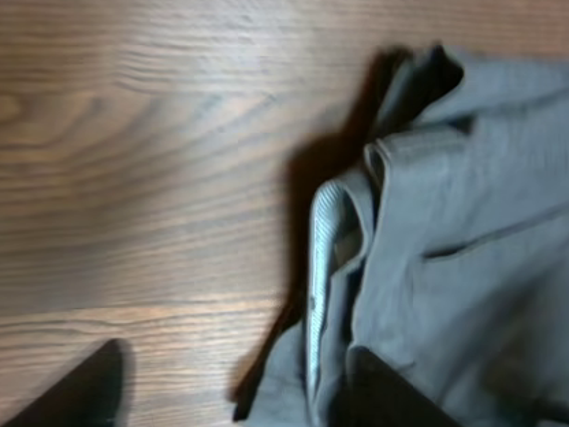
Q: Order the spot at (73, 37) and the spot at (345, 149) by distance to the camera: which is closest?
A: The spot at (73, 37).
Q: How far off is the spot at (297, 69) from the spot at (549, 178)?
A: ~0.182 meters.
Q: The spot at (6, 137) or the spot at (397, 263), which one's closer?
A: The spot at (6, 137).
